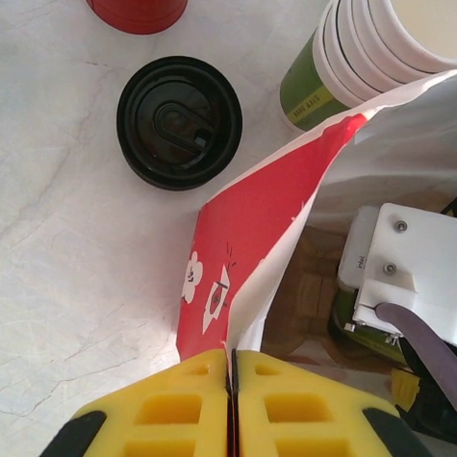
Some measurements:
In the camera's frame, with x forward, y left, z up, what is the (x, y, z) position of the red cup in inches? 11.6, 3.0, 6.6
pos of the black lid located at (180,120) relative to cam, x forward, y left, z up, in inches 11.1, 1.4, 3.1
